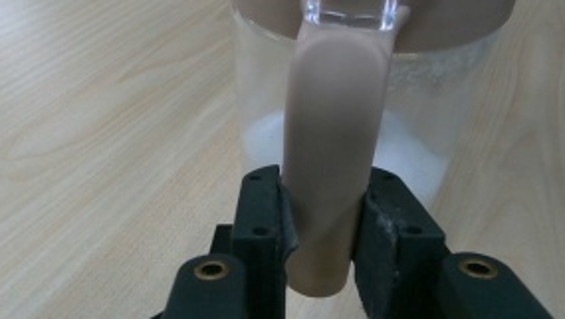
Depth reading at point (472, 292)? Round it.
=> Somewhere near 0.06 meters.
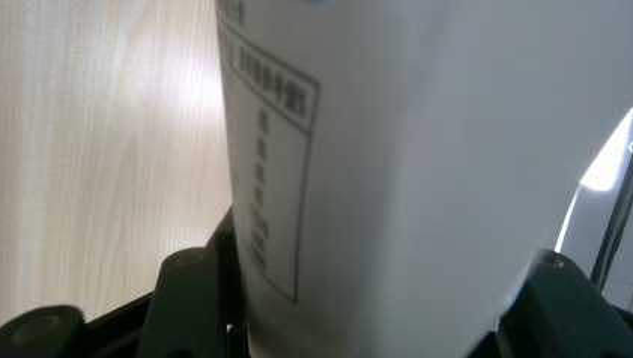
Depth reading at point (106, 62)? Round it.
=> Somewhere near 0.16 meters.
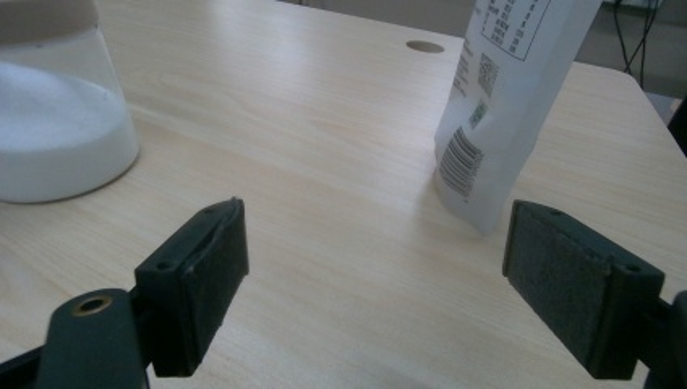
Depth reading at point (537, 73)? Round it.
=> Somewhere near 0.13 meters.
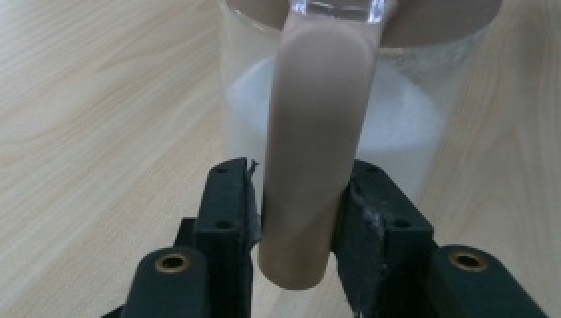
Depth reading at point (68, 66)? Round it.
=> Somewhere near 0.22 meters.
